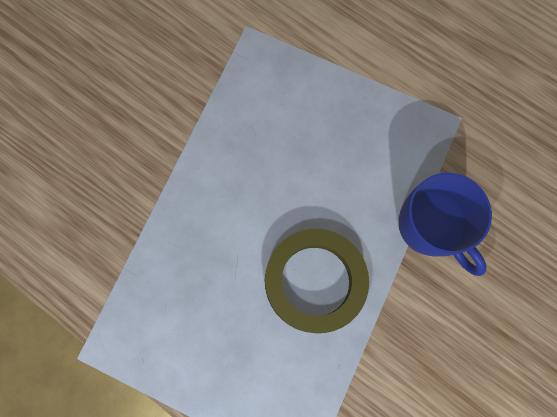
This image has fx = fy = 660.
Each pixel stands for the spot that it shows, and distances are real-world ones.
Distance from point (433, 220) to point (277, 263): 18.4 centimeters
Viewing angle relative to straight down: 10 degrees
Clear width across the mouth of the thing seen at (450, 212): 7.9 centimeters
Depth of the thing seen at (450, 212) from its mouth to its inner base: 6.9 centimeters
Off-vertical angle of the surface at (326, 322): 90 degrees
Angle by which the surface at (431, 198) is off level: 0 degrees
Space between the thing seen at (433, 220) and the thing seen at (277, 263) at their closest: 5.1 centimeters
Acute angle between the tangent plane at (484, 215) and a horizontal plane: 89 degrees
